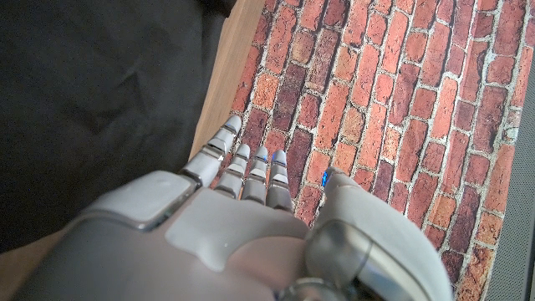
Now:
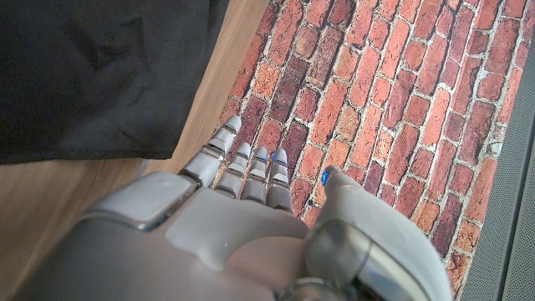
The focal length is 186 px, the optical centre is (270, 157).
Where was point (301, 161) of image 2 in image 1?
[308, 168]
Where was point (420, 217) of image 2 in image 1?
[436, 213]
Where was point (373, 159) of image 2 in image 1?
[381, 158]
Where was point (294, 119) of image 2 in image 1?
[297, 126]
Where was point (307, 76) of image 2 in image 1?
[306, 82]
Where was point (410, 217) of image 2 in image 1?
[424, 214]
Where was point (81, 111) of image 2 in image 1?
[86, 176]
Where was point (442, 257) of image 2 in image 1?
[463, 253]
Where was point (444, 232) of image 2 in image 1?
[463, 226]
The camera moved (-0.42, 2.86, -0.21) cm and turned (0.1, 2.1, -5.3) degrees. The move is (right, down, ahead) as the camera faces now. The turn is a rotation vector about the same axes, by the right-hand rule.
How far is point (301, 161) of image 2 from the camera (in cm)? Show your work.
Match in image 1: (308, 168)
Lens distortion: small
With the camera's turn undone = (308, 168) rotated by (-0.1, -2.1, 5.3) degrees = (300, 171)
Shift in y = 171 - 161 = 10 px
Pixels from centre = 171 - 157 = 14 px
Depth = (focal length * move down - pixels from centre * move ahead) / shift = (186 * 2.86 - 14 * (-0.21)) / 10 = (531.96 - (-2.94)) / 10 = 534.9 / 10 = 53.5 cm
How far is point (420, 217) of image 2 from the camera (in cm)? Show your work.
Match in image 1: (436, 213)
Lens distortion: small
With the camera's turn undone = (436, 213) rotated by (-0.1, -2.1, 5.3) degrees = (419, 226)
Shift in y = 226 - 217 = 9 px, too small to triangulate
Depth by eye ~ 58.7 cm
